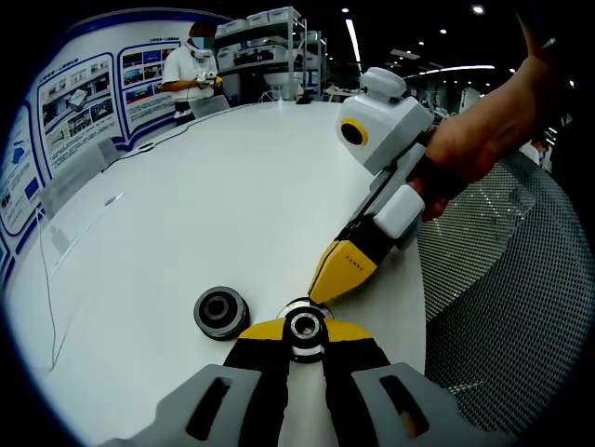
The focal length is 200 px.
Question: So how far is the spot at x=208, y=265 from the spot at x=442, y=132 (mm)? Roughly is fine. Number only.
Answer: 242

Question: The spot at x=442, y=132 or the spot at x=208, y=265: which one is nearer the camera?
Answer: spot at x=442, y=132

Question: Is the distance from the camera to the spot at x=167, y=247 smaller than the distance from the camera to the spot at x=156, y=326? (Y/N)
Answer: N

Question: How far is it from the spot at x=373, y=216 over to the spot at x=344, y=340 (mm)? Roughly is fine. Number only.
Answer: 73

Question: distance between the spot at x=167, y=247 and the spot at x=156, y=326 (mm)? Roughly is fine. Number only.
Answer: 102

Question: is the spot at x=406, y=353 more distant from the lens than the spot at x=344, y=340
(Y/N)
Answer: Y

Question: Please verify whether the lens is less than 300 mm from the spot at x=373, y=216. (Y/N)
Answer: Y

